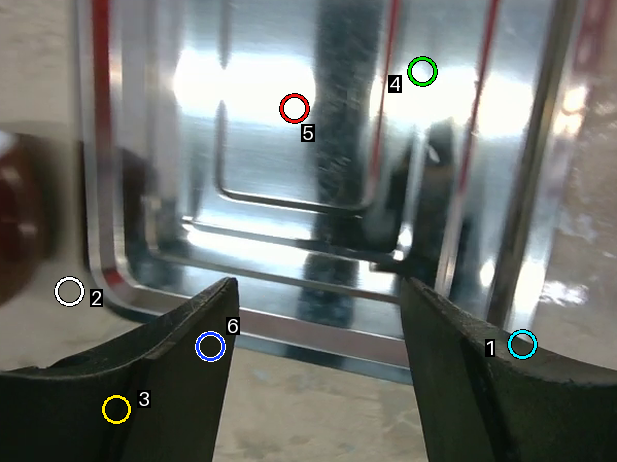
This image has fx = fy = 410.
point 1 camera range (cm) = 8
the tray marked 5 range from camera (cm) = 21
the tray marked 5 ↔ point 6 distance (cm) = 14
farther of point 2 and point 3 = point 2
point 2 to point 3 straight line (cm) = 25
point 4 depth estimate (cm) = 19
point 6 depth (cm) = 11
